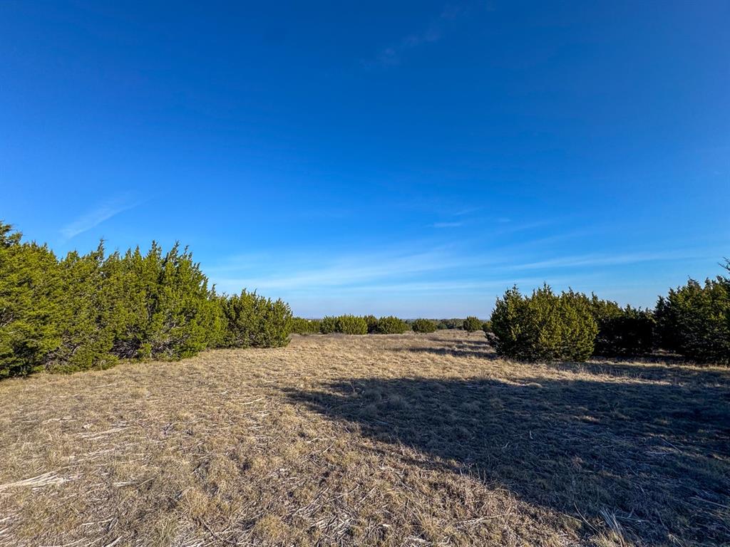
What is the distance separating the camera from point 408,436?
5.34 metres

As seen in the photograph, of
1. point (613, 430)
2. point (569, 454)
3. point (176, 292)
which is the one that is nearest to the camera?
point (569, 454)

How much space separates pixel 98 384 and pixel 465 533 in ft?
32.7

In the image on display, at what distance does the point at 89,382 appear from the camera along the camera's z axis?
923 centimetres

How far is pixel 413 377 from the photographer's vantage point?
10.2m

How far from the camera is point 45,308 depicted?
8.95m

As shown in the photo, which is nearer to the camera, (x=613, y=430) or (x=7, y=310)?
(x=613, y=430)

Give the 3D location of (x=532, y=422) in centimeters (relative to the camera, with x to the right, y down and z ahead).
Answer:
(302, 269, 607)

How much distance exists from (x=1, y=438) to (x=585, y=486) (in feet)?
26.8

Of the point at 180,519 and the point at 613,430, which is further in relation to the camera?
the point at 613,430

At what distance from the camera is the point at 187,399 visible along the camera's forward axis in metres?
7.52

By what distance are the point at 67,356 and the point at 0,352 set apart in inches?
103

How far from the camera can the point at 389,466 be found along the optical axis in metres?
4.25

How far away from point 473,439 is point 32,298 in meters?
11.2

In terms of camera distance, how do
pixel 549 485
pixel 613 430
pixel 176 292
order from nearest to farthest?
pixel 549 485 < pixel 613 430 < pixel 176 292

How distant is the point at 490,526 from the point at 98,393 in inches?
354

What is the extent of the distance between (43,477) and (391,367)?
9331mm

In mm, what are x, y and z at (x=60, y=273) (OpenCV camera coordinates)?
(-9038, 11, 9953)

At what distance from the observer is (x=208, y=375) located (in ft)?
33.7

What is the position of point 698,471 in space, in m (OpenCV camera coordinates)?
(4.07, 2.42, 4.09)

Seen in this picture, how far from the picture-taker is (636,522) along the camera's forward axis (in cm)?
307

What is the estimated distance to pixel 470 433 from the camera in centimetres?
548
